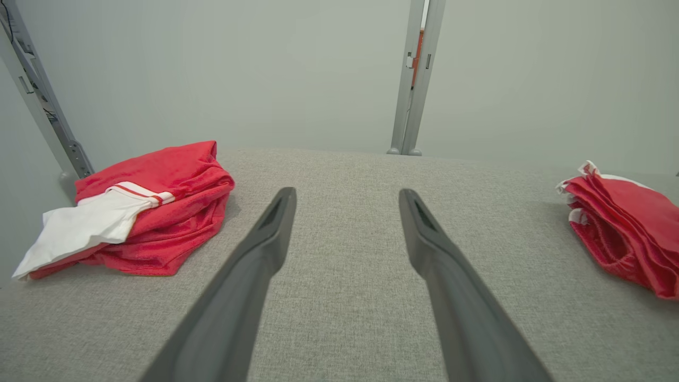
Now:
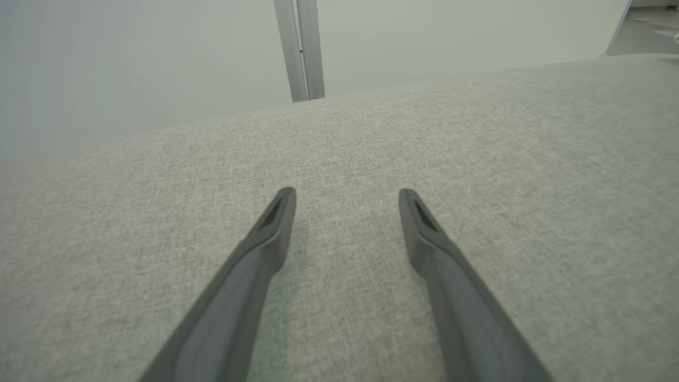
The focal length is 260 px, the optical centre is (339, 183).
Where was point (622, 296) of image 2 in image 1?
[519, 260]
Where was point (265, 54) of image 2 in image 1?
[383, 115]
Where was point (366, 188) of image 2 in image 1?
[437, 206]
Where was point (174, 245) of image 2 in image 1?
[365, 204]
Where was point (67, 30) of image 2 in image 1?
[277, 79]
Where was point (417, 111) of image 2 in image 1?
[472, 181]
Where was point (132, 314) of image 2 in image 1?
[357, 218]
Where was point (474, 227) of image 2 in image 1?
[475, 229]
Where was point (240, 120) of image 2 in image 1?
[380, 162]
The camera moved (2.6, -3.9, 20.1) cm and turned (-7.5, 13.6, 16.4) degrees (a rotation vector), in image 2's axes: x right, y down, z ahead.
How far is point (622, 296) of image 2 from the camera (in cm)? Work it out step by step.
In image 1: (519, 260)
Lens distortion: too large to triangulate
Depth by eye ≈ 7.8 cm
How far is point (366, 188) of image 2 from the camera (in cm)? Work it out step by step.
In image 1: (437, 206)
Lens distortion: small
Corrected for the turn = (437, 206) rotated by (7.5, -13.6, -16.4) degrees = (370, 153)
Disparity in y = 153 - 188 = -35 px
Pixels from centre = 153 - 183 = -30 px
Depth = (focal length * move down - pixels from centre * move ahead) / disparity = (260 * (-3.9) - (-30) * 20.1) / (-35) = (-1014 - (-603)) / (-35) = -411 / (-35) = 11.7 cm
